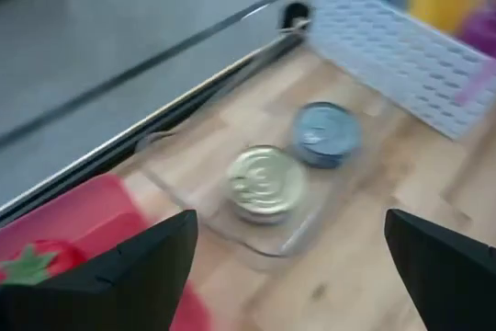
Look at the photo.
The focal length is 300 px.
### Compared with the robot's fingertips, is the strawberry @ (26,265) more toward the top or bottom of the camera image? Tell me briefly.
The strawberry @ (26,265) is nearer the bottom of the camera image than the robot's fingertips.

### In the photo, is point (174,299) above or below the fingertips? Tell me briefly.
In the photo, point (174,299) is below the fingertips.

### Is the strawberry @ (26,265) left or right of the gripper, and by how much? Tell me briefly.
Around 0.211 metres left.

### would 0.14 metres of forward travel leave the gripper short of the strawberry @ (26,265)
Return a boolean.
False

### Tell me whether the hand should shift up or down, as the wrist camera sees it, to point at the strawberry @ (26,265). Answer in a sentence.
Nudge it down.

